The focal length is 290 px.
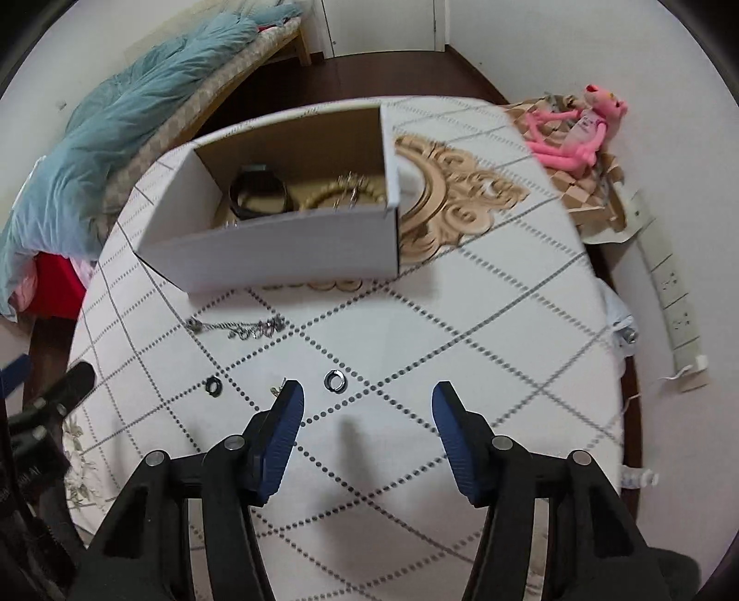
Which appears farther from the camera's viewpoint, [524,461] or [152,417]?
[152,417]

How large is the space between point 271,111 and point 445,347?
158.8cm

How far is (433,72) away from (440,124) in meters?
1.596

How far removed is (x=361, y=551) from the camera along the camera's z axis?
0.124m

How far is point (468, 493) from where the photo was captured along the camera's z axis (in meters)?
0.066

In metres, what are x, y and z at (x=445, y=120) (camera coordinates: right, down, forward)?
(0.090, -0.224, 0.266)

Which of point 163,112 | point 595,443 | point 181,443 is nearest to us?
point 595,443

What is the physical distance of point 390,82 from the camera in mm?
1174

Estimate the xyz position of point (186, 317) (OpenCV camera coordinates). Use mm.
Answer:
(-148, 2, 199)

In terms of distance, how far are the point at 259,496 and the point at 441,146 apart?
0.303m

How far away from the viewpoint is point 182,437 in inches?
6.33

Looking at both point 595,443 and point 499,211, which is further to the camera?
point 499,211

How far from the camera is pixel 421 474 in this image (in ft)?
0.462

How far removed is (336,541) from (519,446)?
12.8 cm

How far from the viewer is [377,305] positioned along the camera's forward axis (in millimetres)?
184

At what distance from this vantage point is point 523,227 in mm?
196

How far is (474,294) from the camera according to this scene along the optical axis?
0.179 meters

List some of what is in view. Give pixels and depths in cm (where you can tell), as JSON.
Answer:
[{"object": "white cardboard box", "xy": [286, 252], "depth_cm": 15.9}, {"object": "tiny pale stud", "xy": [277, 390]}, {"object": "dark ring", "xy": [336, 381]}, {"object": "thin silver chain", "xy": [240, 327]}, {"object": "black band", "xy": [258, 197]}, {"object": "blue duvet", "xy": [106, 130]}]
